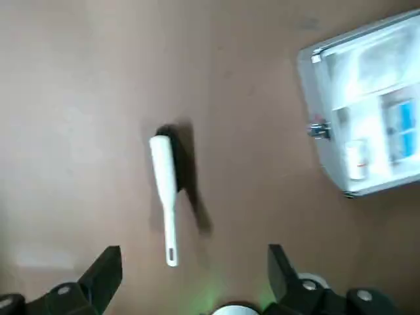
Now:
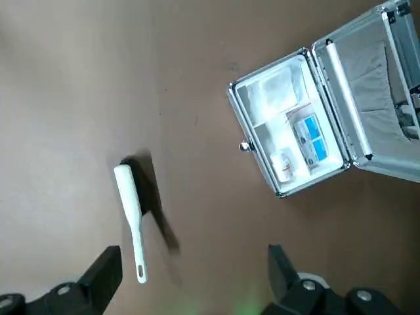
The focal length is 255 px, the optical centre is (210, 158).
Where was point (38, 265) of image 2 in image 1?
[60, 230]
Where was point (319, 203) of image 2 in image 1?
[379, 202]
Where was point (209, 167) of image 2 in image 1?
[259, 147]
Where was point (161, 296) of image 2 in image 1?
[186, 275]
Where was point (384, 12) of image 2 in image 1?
out of view
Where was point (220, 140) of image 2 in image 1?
[278, 116]
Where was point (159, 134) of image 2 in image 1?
[205, 103]
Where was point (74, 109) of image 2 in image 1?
[106, 62]
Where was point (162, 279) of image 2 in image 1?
[189, 259]
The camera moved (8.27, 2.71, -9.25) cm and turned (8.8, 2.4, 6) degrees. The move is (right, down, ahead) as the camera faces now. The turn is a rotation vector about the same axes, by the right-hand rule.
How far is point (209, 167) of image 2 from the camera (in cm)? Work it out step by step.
Same point in image 1: (259, 147)
Lens distortion: small
Corrected for the turn = (259, 147) rotated by (-8.8, -2.4, -6) degrees = (249, 182)
Disparity in x = 249 - 209 = 40 px
Pixels from centre = 249 - 210 = 39 px
Depth = (focal length * move right - pixels from centre * move ahead) / disparity = (255 * 8.27 - 39 * (-9.25)) / 40 = (2108.85 - (-360.75)) / 40 = 2469.6 / 40 = 61.7 cm
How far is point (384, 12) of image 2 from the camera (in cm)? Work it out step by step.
Same point in image 1: out of view, so can't triangulate
Depth ~ 30.1 cm
